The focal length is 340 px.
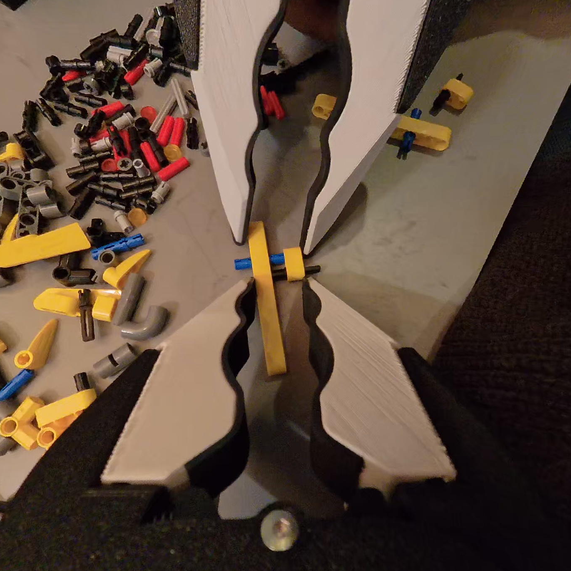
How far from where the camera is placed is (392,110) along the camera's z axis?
12.4 cm

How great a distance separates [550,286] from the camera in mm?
127

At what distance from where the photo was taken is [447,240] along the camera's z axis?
6.54 inches

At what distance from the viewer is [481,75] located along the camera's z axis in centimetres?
19.9

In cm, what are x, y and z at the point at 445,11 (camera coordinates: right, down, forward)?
(4.9, -8.3, 11.2)

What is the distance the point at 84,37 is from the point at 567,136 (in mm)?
344

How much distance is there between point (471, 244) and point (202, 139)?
14.5 centimetres

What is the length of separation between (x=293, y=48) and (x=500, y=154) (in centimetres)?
12.7

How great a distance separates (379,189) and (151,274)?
11.9cm

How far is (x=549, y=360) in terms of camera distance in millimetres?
107

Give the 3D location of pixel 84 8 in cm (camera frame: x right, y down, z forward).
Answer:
(-11.6, -15.8, 21.0)

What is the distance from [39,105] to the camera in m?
0.182

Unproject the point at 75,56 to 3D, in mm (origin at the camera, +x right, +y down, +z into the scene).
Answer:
(-116, -125, 199)

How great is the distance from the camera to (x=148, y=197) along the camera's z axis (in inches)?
6.61

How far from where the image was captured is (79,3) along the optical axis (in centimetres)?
21.2

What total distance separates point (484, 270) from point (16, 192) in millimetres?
219

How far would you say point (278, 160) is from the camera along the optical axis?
0.588ft

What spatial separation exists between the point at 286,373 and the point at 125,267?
0.086 metres
